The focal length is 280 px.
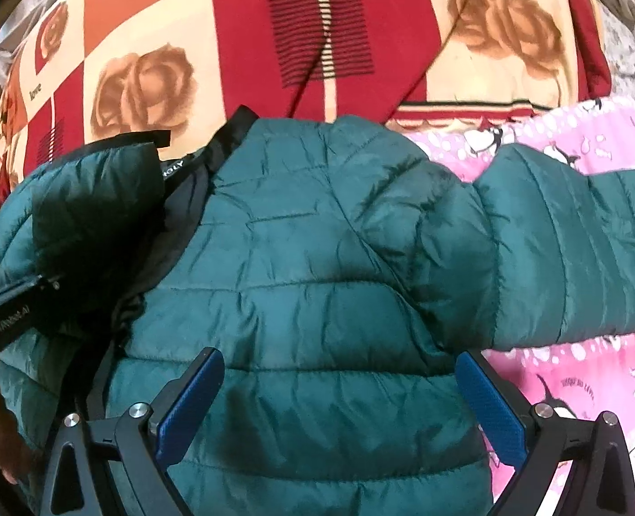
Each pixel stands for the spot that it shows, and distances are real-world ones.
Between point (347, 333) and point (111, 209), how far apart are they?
167mm

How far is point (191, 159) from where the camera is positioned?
10.14 inches

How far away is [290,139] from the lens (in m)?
0.237

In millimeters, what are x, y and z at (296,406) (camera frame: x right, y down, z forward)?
(-10, 66, 111)

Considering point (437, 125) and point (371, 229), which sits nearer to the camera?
point (371, 229)

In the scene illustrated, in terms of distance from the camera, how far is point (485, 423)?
0.071m

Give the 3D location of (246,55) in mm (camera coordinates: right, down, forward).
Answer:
(-87, -238, 254)

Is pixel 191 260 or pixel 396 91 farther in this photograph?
pixel 396 91

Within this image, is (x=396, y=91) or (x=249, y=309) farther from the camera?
(x=396, y=91)

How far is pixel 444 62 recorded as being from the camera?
241 mm

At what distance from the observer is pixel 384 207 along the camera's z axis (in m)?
0.167

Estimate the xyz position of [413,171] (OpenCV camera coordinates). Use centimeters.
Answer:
(7.4, -6.9, 20.1)

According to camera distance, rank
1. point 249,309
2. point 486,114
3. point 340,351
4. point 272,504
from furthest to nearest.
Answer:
point 486,114 → point 249,309 → point 340,351 → point 272,504

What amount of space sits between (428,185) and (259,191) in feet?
0.420

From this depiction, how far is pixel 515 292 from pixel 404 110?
0.243 m

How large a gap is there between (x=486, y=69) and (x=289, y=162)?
0.902 ft

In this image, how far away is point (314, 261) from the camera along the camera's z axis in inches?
6.32

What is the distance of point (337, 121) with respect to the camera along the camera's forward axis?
0.780ft

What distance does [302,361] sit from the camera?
126 millimetres

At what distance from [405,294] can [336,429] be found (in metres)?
0.076

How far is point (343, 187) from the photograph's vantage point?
0.194 m

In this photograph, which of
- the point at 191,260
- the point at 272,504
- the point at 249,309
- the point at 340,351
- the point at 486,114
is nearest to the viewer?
the point at 272,504

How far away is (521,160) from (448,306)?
0.425 feet
